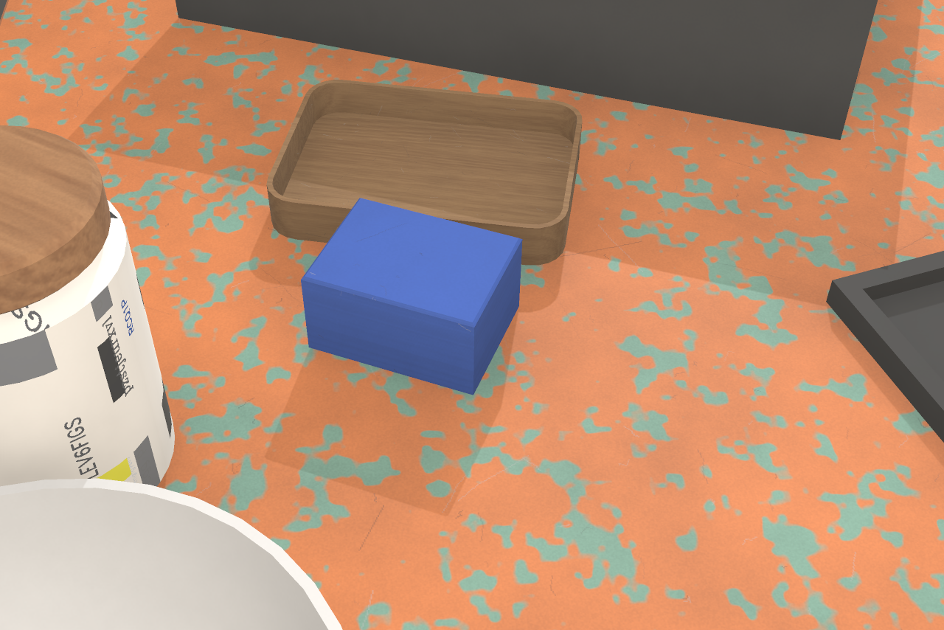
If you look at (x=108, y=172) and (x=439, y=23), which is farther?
(x=439, y=23)

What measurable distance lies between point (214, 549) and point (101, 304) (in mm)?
68

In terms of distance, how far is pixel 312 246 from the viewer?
45.1 cm

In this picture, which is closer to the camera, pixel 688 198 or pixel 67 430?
pixel 67 430

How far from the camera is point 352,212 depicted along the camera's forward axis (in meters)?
0.41

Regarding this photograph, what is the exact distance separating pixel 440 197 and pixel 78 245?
191 mm

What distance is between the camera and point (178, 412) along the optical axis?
1.285 feet

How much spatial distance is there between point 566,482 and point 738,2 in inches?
8.38

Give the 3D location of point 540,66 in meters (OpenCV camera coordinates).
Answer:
(0.029, -0.106, 0.521)

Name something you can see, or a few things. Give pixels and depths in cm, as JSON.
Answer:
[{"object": "block", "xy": [413, 294], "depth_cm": 38.4}]

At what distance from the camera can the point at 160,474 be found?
0.36 meters

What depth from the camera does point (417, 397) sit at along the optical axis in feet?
1.30

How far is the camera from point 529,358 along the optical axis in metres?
0.41

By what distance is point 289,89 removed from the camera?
0.52 metres

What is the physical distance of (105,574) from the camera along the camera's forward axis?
320 millimetres

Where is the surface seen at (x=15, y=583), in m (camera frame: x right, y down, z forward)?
(-0.119, 0.070, 0.319)

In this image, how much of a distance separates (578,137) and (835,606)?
0.676 ft
